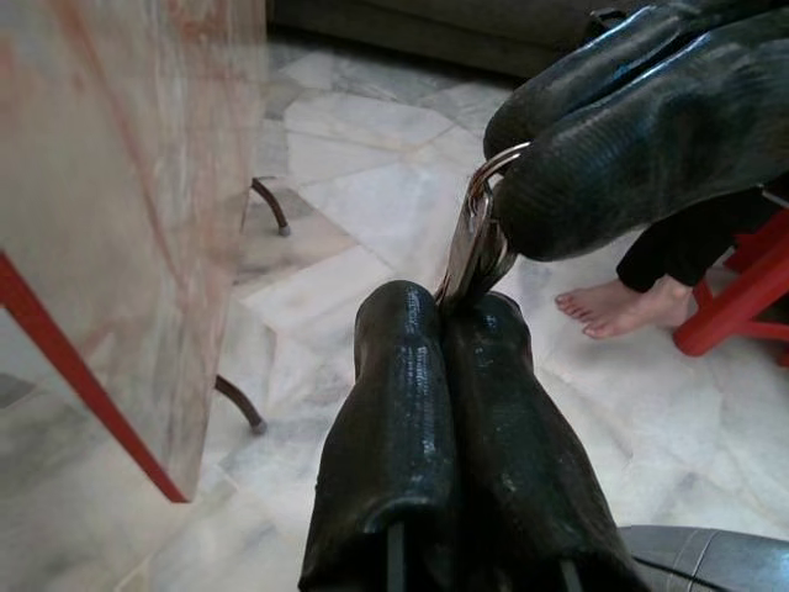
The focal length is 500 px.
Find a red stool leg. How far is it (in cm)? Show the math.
Position in the image: (762, 284)
Edge pixels: (729, 286), (753, 314)
Apparent span = √((753 - 729)² + (314 - 286)²) = 37 px
Actual span ≈ 7.6 cm
Depth = focal length · actual span / apparent span = 500 · 7.6 / 37 = 102.7 cm
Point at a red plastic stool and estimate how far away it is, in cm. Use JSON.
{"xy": [724, 315], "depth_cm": 108.9}
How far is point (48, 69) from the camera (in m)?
0.230
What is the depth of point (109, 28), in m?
0.290
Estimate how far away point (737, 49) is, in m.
0.084
